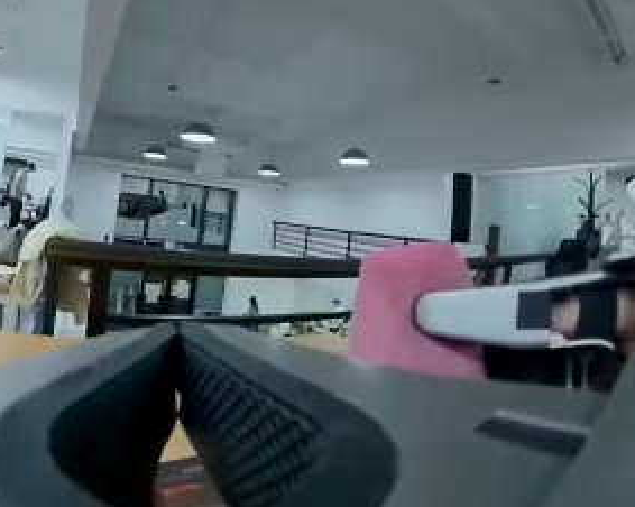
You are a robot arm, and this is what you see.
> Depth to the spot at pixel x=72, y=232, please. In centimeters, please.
85.2
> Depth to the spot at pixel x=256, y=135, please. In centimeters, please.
616.7
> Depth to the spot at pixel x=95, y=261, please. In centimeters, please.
86.1
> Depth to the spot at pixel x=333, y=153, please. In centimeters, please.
646.6
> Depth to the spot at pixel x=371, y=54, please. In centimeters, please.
398.5
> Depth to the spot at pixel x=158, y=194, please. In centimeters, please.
558.5
